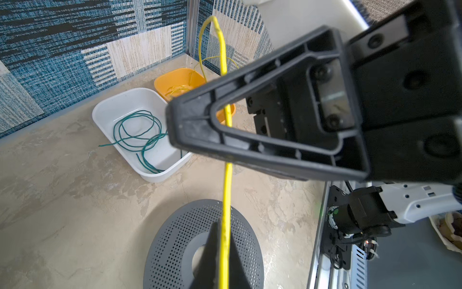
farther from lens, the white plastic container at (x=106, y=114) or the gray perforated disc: the white plastic container
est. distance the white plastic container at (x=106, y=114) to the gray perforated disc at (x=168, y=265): 360 mm
